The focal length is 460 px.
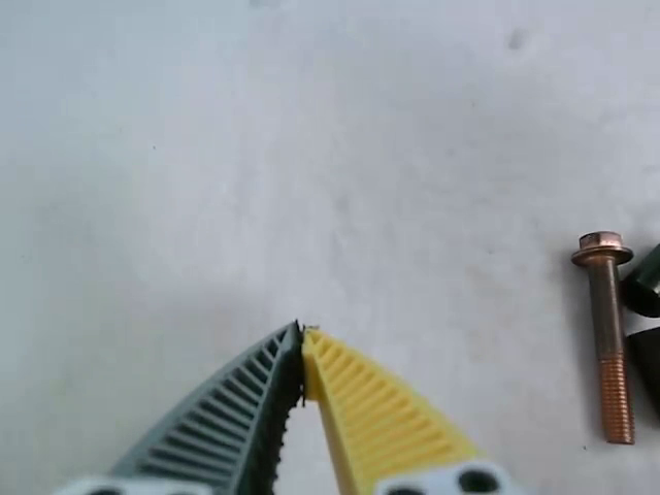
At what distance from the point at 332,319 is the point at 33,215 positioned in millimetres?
141

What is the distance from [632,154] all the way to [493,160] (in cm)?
6.4

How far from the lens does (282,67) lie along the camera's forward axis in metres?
0.233

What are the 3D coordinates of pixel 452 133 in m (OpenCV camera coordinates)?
(0.055, -0.053, 0.213)

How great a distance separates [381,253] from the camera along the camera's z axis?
0.191 metres

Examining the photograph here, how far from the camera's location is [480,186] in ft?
0.666

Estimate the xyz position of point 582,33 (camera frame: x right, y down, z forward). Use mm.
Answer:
(129, -112, 240)

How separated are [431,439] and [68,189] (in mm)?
195

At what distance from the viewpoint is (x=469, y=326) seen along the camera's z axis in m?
0.178

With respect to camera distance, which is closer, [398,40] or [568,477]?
[568,477]

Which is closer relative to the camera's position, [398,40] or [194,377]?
[194,377]

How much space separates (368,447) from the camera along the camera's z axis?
89 mm

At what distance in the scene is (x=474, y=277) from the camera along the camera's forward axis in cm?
18.6

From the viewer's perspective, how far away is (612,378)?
0.162m

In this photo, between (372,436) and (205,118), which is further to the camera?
(205,118)

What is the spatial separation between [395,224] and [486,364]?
6.5 centimetres

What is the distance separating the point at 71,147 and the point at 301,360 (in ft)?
0.559

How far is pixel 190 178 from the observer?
20.9 centimetres

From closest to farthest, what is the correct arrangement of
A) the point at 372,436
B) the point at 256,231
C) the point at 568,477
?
the point at 372,436, the point at 568,477, the point at 256,231

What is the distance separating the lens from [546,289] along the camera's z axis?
0.182 metres

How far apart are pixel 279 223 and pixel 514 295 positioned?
0.324 ft

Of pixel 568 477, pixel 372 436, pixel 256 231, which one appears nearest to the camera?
pixel 372 436

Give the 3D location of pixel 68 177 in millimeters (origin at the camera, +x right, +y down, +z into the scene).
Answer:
(-120, -33, 214)
